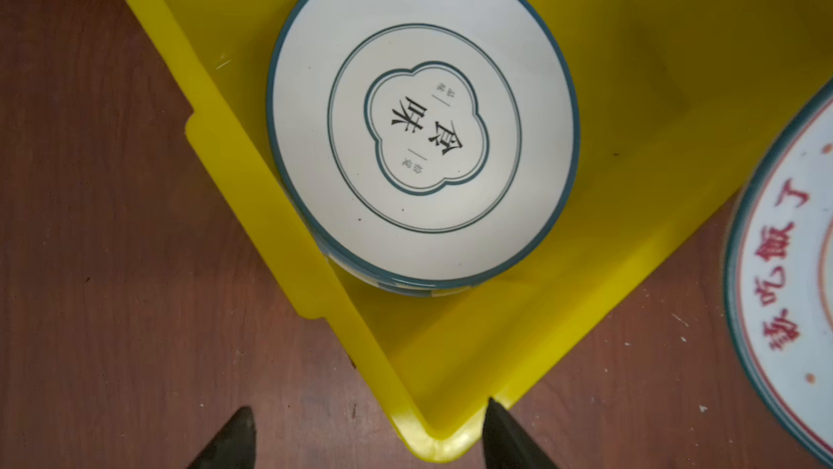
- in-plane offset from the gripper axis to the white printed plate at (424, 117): right 3.7 cm / up 5.0 cm
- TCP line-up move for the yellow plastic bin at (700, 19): right 27.0 cm / up 10.7 cm
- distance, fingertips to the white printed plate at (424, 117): 17.4 cm
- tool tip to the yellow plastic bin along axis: 24.9 cm
